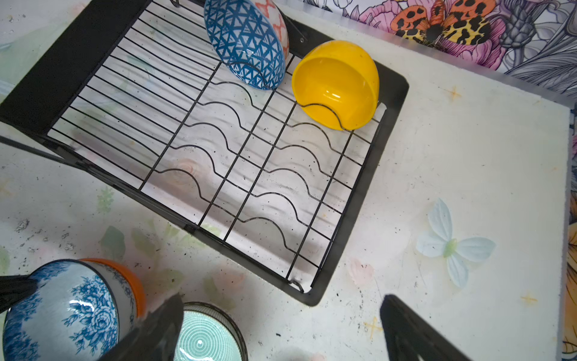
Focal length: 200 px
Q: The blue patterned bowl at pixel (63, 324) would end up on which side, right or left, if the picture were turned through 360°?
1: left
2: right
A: 1
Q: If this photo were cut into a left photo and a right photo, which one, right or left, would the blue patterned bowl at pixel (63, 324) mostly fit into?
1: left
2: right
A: 1
